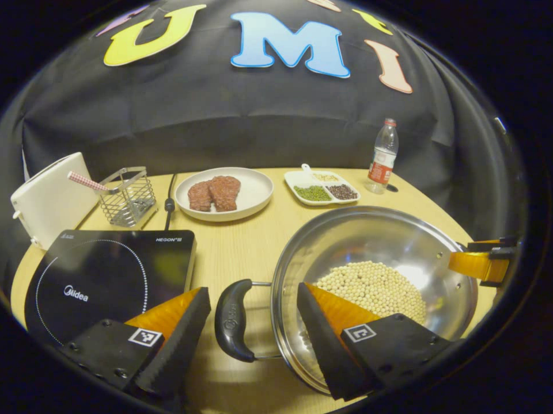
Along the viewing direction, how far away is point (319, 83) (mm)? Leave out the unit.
416

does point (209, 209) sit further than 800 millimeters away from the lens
no

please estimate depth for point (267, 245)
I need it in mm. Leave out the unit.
278

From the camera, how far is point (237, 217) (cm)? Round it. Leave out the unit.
31

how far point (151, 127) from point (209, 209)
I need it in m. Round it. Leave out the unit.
0.33

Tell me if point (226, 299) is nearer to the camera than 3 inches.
no

